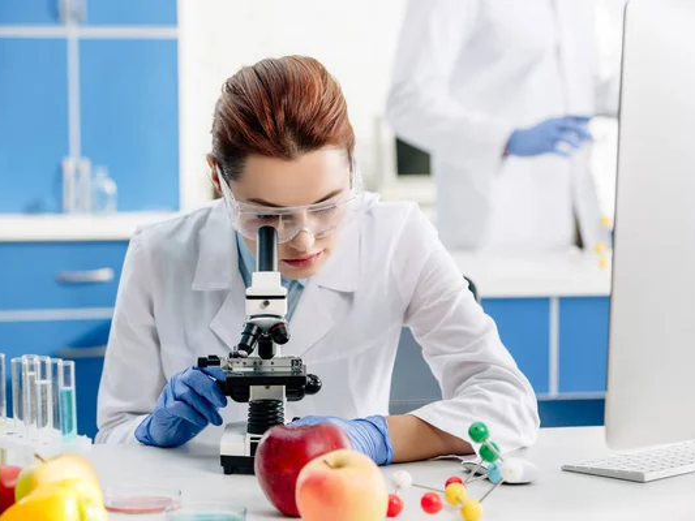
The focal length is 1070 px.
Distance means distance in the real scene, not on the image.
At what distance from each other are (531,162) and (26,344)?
1934 millimetres

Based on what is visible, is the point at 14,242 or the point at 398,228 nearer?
the point at 398,228

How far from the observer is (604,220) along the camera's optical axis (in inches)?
153

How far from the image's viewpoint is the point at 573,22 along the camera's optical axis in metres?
3.82

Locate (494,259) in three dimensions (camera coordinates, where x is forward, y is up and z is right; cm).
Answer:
(369, 0, 51)

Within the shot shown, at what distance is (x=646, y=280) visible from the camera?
1.19 m

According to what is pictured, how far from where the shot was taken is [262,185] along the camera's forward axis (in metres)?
1.58

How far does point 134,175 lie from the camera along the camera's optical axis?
13.8ft

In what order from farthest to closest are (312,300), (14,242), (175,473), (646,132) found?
(14,242) > (312,300) > (175,473) > (646,132)

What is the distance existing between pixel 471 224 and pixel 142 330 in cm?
210

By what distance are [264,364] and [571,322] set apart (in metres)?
2.27

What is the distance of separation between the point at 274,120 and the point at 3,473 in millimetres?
751

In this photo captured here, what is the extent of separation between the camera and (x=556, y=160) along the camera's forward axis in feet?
12.8

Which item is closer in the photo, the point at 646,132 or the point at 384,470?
the point at 646,132

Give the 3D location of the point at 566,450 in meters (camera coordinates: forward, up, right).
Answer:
(1.55, -0.28, 0.32)

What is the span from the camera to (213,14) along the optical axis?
15.4ft

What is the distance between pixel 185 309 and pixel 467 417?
1.89ft

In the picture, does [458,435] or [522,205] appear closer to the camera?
[458,435]

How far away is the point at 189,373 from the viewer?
1.53m

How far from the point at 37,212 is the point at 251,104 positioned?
2779 mm

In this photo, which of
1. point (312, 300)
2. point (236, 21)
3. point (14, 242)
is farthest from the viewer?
point (236, 21)

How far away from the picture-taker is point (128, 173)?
4.20m

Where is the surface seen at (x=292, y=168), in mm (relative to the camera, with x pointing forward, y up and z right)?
(1584, 137, -81)
